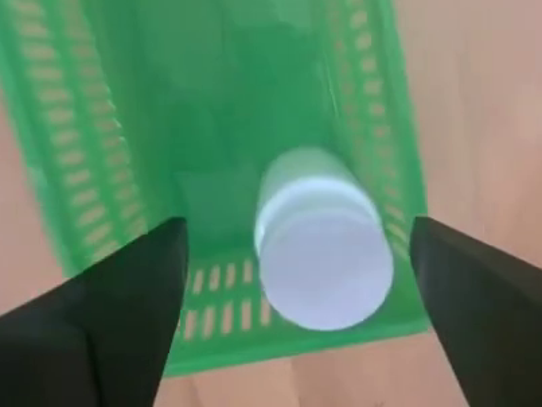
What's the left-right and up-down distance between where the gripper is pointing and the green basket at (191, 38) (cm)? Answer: left: 3.7 cm / up: 4.1 cm
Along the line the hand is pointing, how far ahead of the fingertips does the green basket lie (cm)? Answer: 8.8 cm
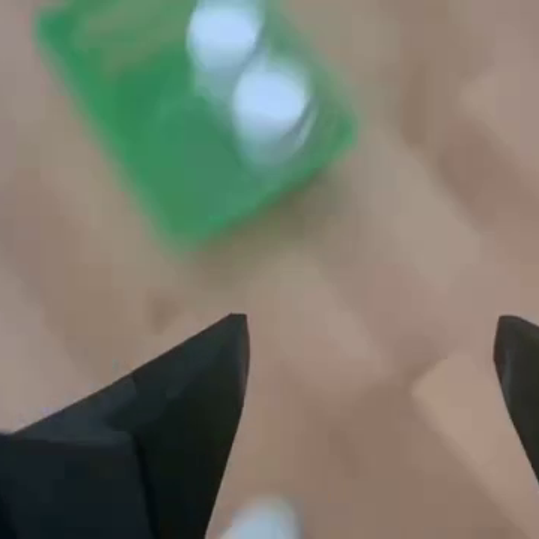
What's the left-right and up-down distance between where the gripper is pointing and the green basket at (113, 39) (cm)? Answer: left: 14.0 cm / up: 8.3 cm
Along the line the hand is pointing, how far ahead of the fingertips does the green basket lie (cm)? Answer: 22.1 cm
